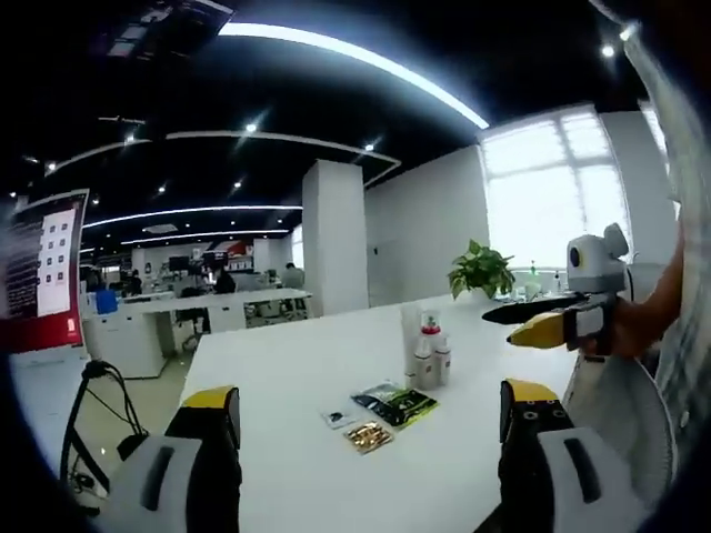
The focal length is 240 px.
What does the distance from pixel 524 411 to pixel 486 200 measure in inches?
110.62

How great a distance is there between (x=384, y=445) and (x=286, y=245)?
19.669 ft

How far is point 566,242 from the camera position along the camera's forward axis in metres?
1.692

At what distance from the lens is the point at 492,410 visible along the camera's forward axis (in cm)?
33.9

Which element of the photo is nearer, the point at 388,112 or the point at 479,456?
the point at 479,456

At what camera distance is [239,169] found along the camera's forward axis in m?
3.077

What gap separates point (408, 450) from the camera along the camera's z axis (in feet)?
0.916

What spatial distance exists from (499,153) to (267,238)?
542.6cm

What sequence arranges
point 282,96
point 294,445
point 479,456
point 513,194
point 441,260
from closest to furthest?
point 479,456 → point 294,445 → point 282,96 → point 513,194 → point 441,260

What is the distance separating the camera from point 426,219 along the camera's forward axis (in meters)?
3.077

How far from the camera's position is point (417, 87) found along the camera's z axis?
1.692 m

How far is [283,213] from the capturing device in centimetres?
530.9

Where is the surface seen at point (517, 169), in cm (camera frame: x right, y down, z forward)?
(167.4, -124.2, 200.5)

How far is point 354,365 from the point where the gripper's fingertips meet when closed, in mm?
528

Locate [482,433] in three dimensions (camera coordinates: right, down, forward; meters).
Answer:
(0.185, 0.244, 0.283)

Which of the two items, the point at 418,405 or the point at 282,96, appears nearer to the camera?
the point at 418,405

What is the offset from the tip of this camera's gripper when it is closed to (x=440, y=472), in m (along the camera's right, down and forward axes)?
(0.100, 0.203, 0.098)

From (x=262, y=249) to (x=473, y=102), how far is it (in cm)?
549.0

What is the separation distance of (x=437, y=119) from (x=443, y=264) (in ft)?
6.030

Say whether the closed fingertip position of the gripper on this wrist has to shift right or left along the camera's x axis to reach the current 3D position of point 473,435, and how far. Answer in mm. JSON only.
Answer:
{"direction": "right", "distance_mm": 172}

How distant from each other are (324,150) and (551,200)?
293.3 cm

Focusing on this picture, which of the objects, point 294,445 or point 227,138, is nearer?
point 294,445

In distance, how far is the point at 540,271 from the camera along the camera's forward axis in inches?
75.61

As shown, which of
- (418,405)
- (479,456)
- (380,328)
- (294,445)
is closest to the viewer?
(479,456)

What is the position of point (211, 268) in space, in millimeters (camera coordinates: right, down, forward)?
(-3306, -272, 4223)

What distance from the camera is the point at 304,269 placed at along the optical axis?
3343mm

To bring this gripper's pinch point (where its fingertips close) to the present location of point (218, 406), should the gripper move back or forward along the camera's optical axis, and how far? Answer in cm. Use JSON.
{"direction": "back", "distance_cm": 4.7}
